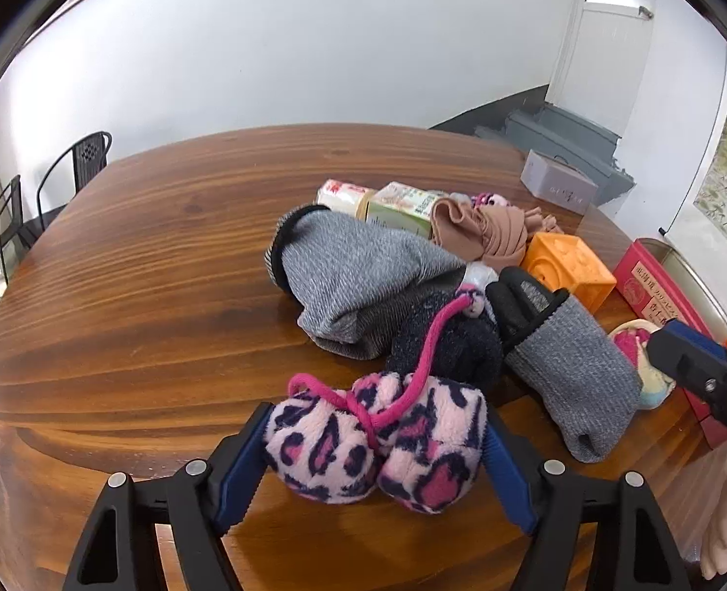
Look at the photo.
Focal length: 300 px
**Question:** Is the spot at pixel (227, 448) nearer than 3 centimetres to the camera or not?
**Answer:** No.

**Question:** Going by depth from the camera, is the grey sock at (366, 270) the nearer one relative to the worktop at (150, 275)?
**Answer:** Yes.

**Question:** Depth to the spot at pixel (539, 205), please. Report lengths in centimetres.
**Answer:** It's about 36.6 centimetres away.

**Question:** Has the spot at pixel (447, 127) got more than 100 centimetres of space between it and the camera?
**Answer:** Yes.

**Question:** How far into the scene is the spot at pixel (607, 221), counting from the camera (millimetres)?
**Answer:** It's about 401 millimetres away.

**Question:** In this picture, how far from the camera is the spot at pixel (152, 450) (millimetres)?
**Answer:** The depth is 110 millimetres.

